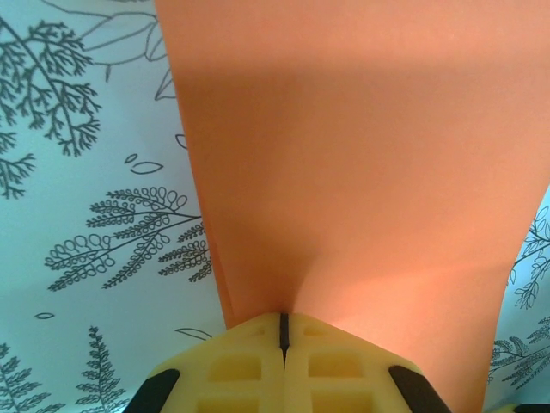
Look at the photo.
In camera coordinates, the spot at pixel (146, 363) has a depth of 3 in.
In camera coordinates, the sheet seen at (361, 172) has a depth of 3 in.
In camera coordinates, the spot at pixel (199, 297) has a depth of 3 in.
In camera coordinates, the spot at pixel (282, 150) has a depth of 3 in.
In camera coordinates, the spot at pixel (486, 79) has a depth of 3 in.
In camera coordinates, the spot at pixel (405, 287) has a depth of 4 in.
